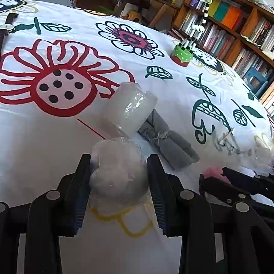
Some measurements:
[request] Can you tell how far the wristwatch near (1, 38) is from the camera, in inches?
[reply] 8.2
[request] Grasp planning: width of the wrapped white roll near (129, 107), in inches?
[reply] 1.4
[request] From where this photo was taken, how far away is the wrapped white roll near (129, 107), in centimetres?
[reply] 16.3
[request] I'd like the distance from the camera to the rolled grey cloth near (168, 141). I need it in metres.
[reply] 0.176
